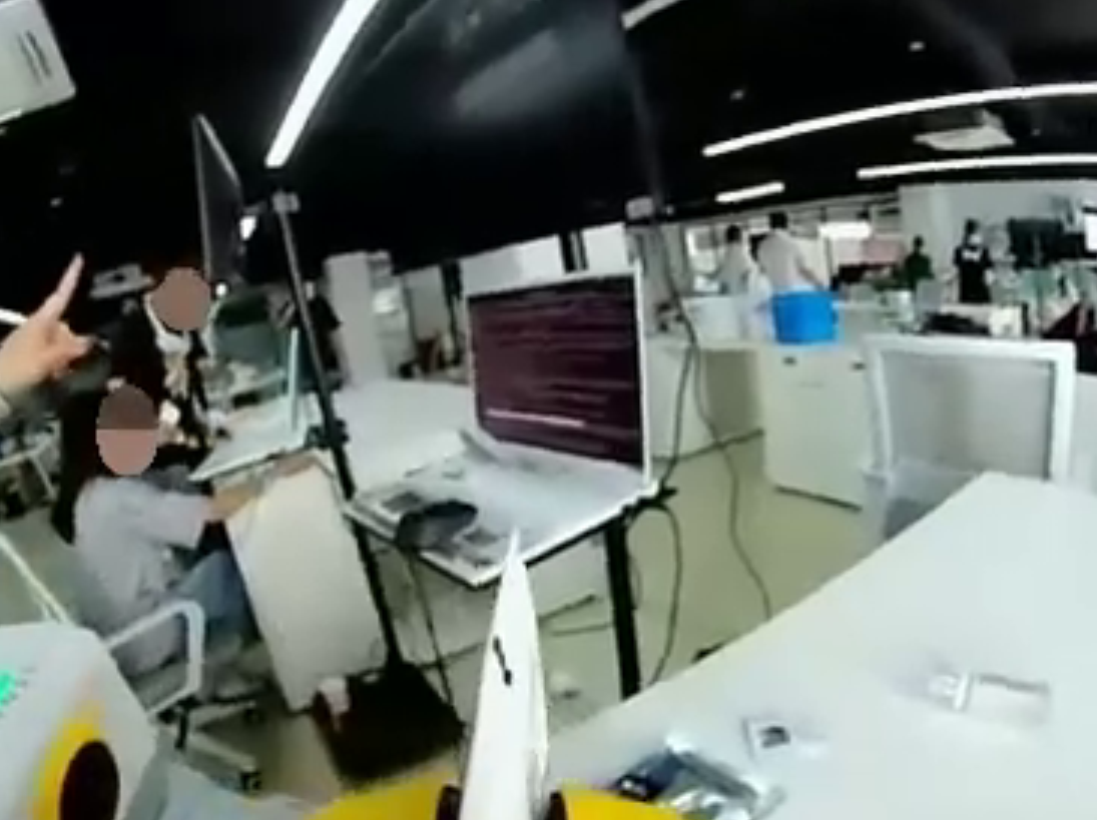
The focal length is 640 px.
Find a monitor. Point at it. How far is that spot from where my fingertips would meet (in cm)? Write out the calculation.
Where the fingertips would meet: at (547, 756), depth ≈ 12.8 cm
Monitor: at (557, 343), depth ≈ 75.2 cm
Ahead = object depth - fingertip depth = 75.2 - 12.8 = 62.4 cm
Right of the fingertips ≈ 6.4 cm
Down from the fingertips ≈ -24.1 cm
Straight-line distance = √(ahead² + right² + down²) = √(62.4² + 6.4² + (-24.1)²) = 67.2 cm
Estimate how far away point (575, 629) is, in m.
2.138
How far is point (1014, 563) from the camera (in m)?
0.588
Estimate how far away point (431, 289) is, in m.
4.777
